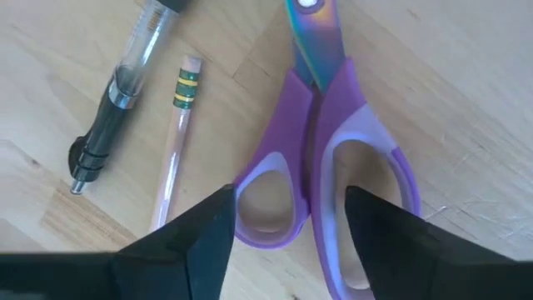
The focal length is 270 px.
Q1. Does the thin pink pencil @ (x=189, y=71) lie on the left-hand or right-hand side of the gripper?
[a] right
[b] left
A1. [b] left

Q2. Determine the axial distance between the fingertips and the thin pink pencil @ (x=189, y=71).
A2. 0.6cm

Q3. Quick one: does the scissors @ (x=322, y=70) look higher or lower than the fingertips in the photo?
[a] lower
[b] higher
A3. [b] higher

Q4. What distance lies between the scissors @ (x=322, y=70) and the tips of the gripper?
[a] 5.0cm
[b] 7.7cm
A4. [a] 5.0cm

